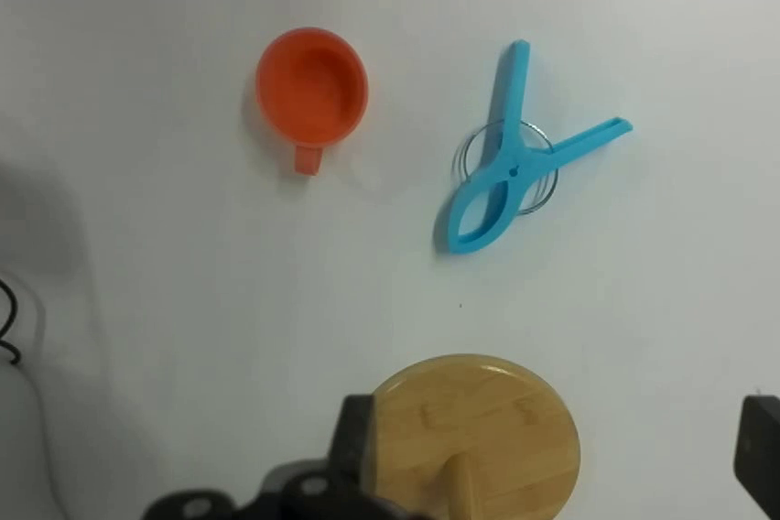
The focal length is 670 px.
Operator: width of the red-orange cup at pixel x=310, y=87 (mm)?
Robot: 60 millimeters
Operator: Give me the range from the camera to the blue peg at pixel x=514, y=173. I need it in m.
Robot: 0.39 meters
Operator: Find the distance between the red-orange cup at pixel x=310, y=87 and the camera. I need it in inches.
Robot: 14 inches
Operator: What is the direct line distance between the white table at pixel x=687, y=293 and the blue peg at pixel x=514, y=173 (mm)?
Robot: 140 millimeters
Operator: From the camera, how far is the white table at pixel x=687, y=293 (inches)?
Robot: 17 inches
